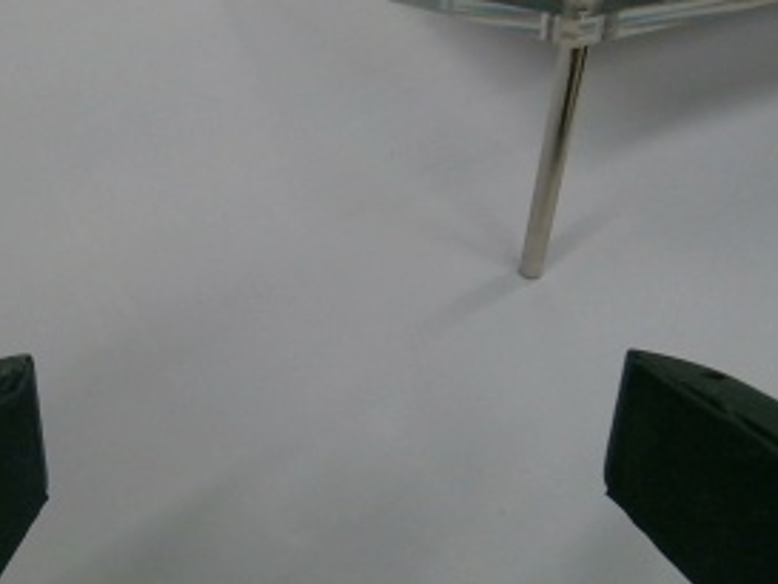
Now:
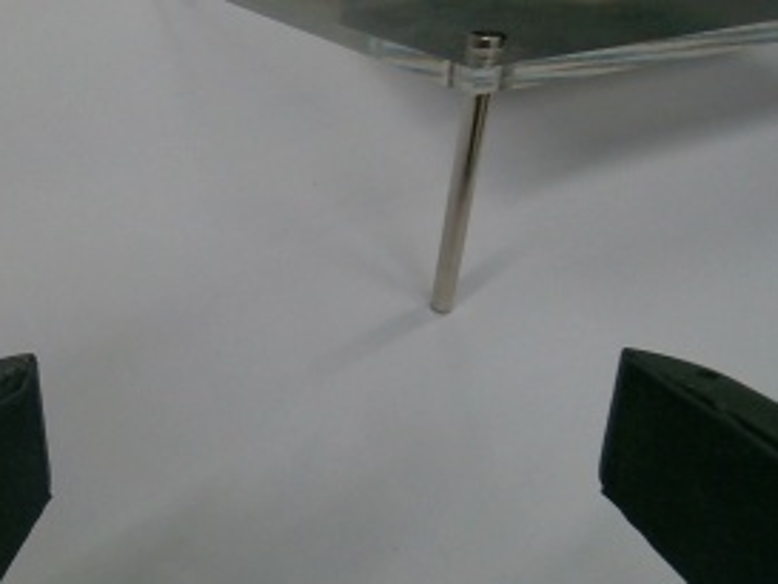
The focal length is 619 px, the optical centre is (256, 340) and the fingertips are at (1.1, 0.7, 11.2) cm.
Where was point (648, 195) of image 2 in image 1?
[748, 149]
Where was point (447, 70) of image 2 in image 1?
[545, 23]
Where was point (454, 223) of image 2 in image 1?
[546, 185]
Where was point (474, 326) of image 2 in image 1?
[561, 294]
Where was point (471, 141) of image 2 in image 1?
[566, 97]
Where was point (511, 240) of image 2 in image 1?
[602, 202]
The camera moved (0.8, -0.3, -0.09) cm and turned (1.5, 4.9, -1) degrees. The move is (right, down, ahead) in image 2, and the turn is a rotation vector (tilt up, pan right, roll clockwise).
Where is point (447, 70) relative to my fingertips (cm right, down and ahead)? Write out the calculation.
Match in image 1: (545, 23)
Lens distortion: small
With the camera's turn undone = (545, 23) rotated by (-1.5, -4.9, 1) degrees = (485, 58)
Disparity in x = 485 - 447 = 38 px
Pixels from centre = 485 - 256 = 229 px
Depth = (focal length · move right - pixels from centre · move ahead) / disparity = (619 · 0.8 - 229 · (-0.09)) / 38 = (495.2 - (-20.61)) / 38 = 515.81 / 38 = 13.6 cm
Right of the camera = (x - centre x) · depth / focal length = (447 - 256) · 13.6 / 619 = 4.2 cm
Down from the camera = (y - centre y) · depth / focal length = (70 - 340) · 13.6 / 619 = -5.9 cm
Offset = (right, down, depth) - fingertips = (4.2, -5.9, 13.6) - (1.1, 0.7, 11.2) = (3.1, -6.6, 2.4) cm
Is that point where the fingertips would close? no
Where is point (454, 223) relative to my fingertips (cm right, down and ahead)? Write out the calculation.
Match in image 1: (546, 185)
Lens distortion: small
With the camera's turn undone = (546, 185) rotated by (-1.5, -4.9, 1) degrees = (485, 212)
Disparity in x = 485 - 454 = 31 px
Pixels from centre = 485 - 256 = 229 px
Depth = (focal length · move right - pixels from centre · move ahead) / disparity = (619 · 0.8 - 229 · (-0.09)) / 31 = (495.2 - (-20.61)) / 31 = 515.81 / 31 = 16.6 cm
Right of the camera = (x - centre x) · depth / focal length = (454 - 256) · 16.6 / 619 = 5.3 cm
Down from the camera = (y - centre y) · depth / focal length = (223 - 340) · 16.6 / 619 = -3.1 cm
Offset = (right, down, depth) - fingertips = (5.3, -3.1, 16.6) - (1.1, 0.7, 11.2) = (4.2, -3.8, 5.4) cm
Is that point where the fingertips would close? no
